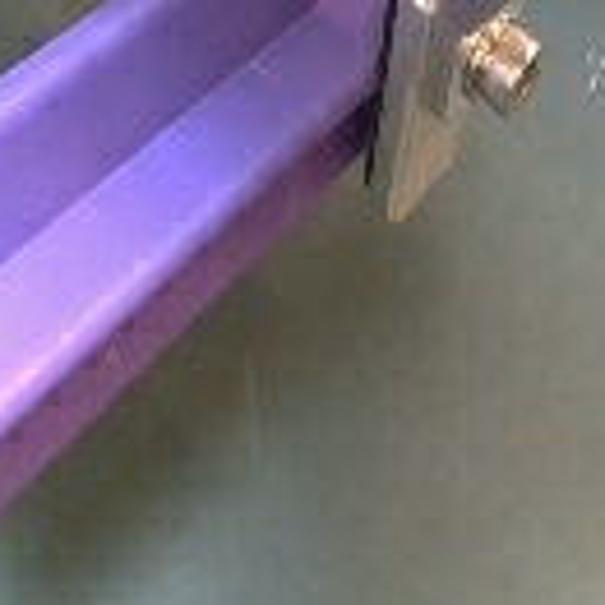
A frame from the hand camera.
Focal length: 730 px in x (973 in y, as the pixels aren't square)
the spot at pixel (223, 6) distance from viewpoint (metres) ... 0.13
the spot at pixel (570, 66) distance from viewpoint (metres) ... 0.22
the spot at pixel (71, 57) distance from viewpoint (metres) ... 0.11
